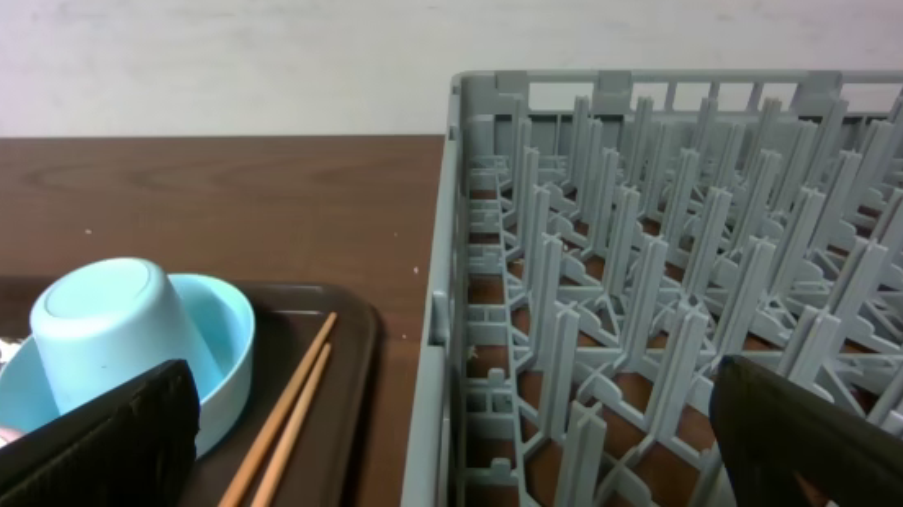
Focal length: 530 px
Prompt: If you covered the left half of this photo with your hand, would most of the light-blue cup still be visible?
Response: no

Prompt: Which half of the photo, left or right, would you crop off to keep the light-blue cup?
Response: right

